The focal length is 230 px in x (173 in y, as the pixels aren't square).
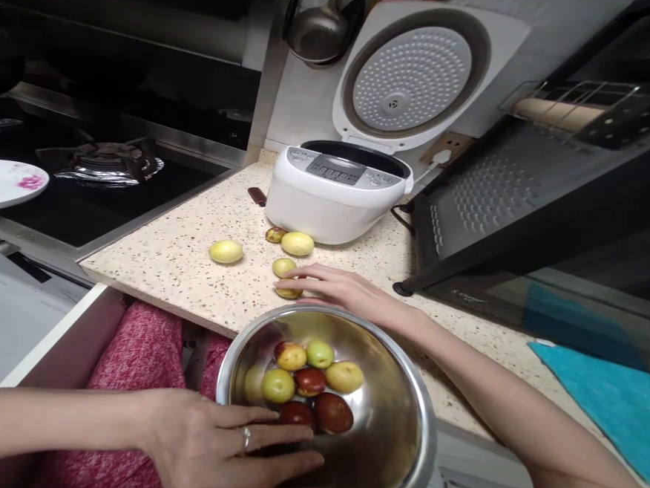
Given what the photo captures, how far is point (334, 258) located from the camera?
45.5cm

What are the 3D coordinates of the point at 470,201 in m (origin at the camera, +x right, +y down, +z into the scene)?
(0.236, -0.097, 0.477)

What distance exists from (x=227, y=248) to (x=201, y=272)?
0.204ft

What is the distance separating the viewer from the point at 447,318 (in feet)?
1.455

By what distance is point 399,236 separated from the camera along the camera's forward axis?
1.970ft

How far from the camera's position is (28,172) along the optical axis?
304 millimetres

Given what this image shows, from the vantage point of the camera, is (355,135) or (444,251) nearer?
(444,251)

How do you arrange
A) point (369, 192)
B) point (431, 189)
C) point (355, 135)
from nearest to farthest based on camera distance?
point (369, 192) < point (355, 135) < point (431, 189)

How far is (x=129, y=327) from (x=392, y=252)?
0.545 metres

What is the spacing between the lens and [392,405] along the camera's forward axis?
0.262m

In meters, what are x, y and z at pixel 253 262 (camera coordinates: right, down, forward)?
(-0.118, 0.040, 0.370)

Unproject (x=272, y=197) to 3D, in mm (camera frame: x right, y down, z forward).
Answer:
(-98, -115, 423)

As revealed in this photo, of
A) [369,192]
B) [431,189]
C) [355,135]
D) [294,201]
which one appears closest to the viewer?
[369,192]

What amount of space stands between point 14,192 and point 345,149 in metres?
0.630

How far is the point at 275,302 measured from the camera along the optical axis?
0.329 m

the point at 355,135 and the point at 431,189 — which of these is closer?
the point at 355,135

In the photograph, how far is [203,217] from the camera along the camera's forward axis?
1.344 ft

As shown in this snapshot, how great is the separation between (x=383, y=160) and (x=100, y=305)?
0.615 meters

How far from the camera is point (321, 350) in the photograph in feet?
0.899

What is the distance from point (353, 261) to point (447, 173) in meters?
0.373

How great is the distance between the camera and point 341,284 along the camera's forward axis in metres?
0.293

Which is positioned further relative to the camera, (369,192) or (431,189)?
(431,189)

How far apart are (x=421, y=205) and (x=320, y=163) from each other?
0.376 meters
